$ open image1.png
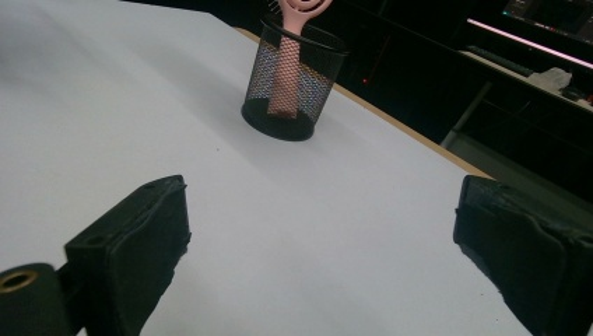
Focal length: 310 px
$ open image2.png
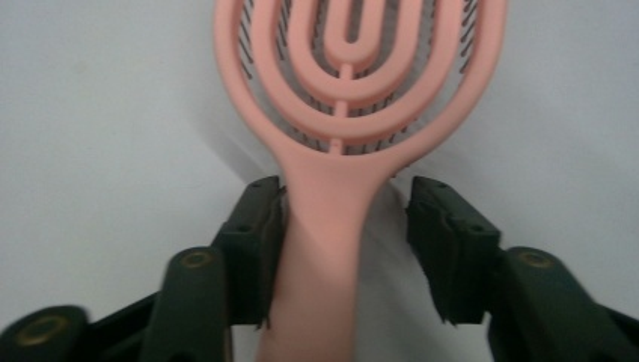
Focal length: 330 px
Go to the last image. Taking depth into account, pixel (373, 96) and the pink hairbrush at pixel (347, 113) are 0.7 centimetres apart.
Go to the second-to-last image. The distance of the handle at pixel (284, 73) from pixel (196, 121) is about 9.3 centimetres.
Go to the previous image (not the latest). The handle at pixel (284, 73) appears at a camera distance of 27.5 centimetres.
